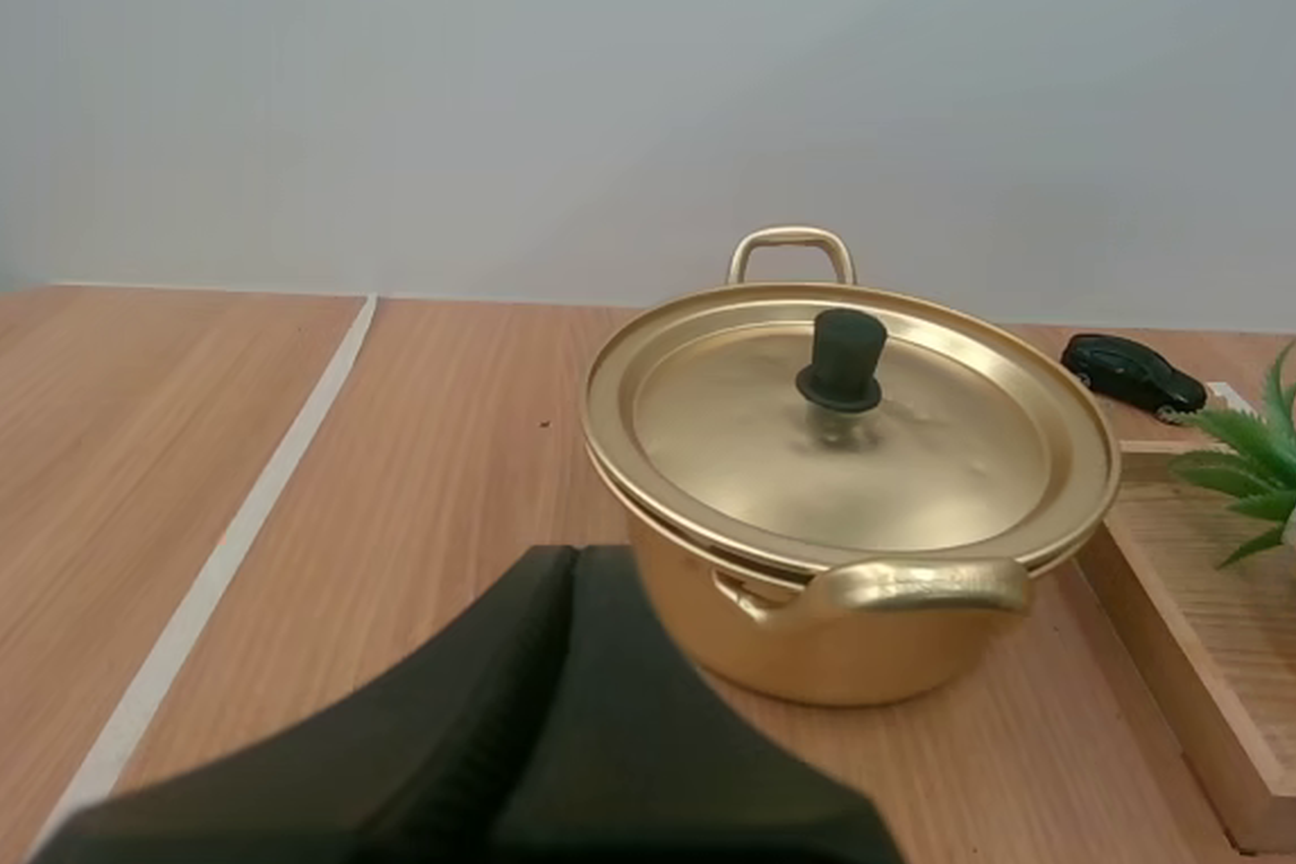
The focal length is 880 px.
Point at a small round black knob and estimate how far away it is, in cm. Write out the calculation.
Position in the image: (849, 340)
Edges: (834, 408), (851, 309)
Apparent size = √((851 - 834)² + (408 - 309)²) = 100 px
Real size ≈ 3.2 cm
Distance = focal length · real size / apparent size = 880 · 3.2 / 100 = 28.2 cm
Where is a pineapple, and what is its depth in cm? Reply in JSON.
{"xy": [1290, 478], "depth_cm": 30.8}
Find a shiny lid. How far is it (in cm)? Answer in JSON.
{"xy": [742, 415], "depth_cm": 28.0}
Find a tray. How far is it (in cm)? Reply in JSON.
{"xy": [1281, 738], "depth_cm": 26.0}
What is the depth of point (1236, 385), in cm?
45.9
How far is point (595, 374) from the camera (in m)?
0.300
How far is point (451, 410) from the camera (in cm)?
40.3
